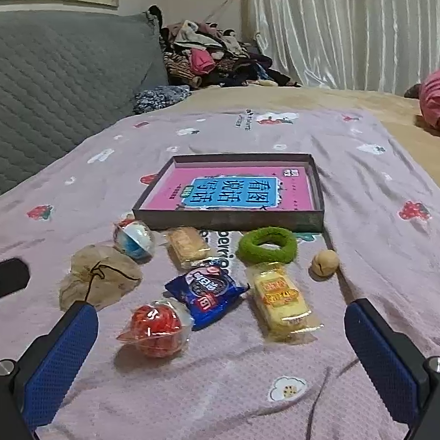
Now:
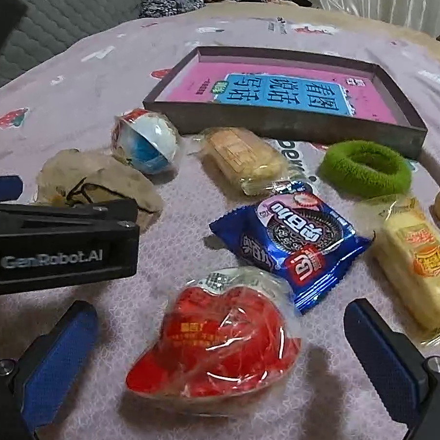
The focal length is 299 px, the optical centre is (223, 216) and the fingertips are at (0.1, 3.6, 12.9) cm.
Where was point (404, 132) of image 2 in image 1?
[308, 214]
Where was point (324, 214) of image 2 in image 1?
[221, 277]
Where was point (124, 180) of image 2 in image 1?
[120, 263]
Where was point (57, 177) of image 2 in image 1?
[83, 260]
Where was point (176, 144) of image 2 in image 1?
[150, 241]
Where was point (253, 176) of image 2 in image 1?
[189, 258]
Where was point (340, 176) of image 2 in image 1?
[243, 253]
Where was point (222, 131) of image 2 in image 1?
[178, 230]
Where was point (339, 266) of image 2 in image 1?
[227, 303]
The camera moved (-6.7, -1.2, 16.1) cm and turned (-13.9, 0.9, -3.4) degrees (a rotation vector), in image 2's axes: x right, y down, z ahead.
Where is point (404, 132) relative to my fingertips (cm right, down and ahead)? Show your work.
Same point in image 1: (308, 214)
Lens distortion: too large to triangulate
Depth by eye: about 25.3 cm
Right of the camera: about 18.4 cm
Down from the camera: about -8.5 cm
From the fingertips = (right, down, depth) - fingertips = (18.4, -8.5, 25.3) - (0.1, 3.6, 12.9) = (18.3, -12.1, 12.4) cm
Would the fingertips close on that exact spot? no
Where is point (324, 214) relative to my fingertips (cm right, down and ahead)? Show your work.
Same point in image 1: (221, 277)
Lens distortion: small
With the camera's turn undone = (221, 277) rotated by (13.9, -0.9, 3.4) degrees = (215, 203)
Parallax in x = 215 - 324 = -109 px
Pixels from centre = 215 - 223 = -8 px
Depth = (focal length * move right - pixels from centre * move ahead) / parallax = (299 * (-6.7) - (-8) * 16.1) / (-109) = (-2003.3 - (-128.8)) / (-109) = -1874.5 / (-109) = 17.2 cm
Right of the camera: about 6.1 cm
Down from the camera: about -0.1 cm
From the fingertips = (right, down, depth) - fingertips = (6.1, -0.1, 17.2) - (0.1, 3.6, 12.9) = (6.0, -3.7, 4.3) cm
Would the fingertips close on that exact spot? no
